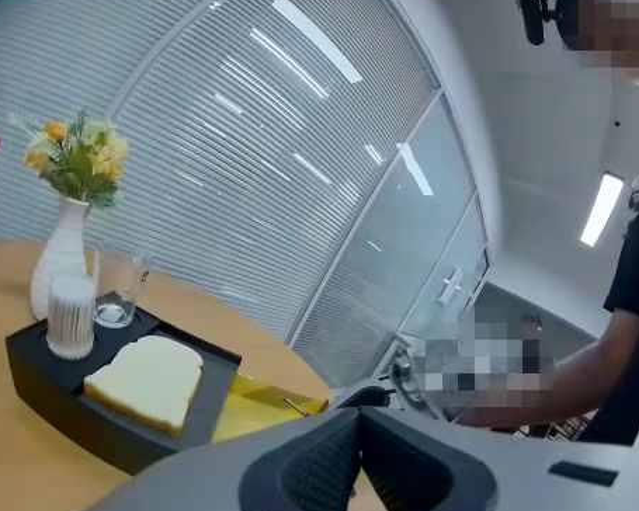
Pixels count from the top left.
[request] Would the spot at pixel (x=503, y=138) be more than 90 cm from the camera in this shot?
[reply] yes
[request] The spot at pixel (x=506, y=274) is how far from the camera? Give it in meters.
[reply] 2.632 m
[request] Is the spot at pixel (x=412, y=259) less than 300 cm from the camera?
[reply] yes
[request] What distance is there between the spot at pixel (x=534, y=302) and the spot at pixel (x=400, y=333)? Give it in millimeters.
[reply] 2457 mm
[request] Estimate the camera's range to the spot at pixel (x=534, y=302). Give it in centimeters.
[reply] 216.1 cm
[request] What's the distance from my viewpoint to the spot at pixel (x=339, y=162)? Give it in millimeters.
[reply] 987 mm
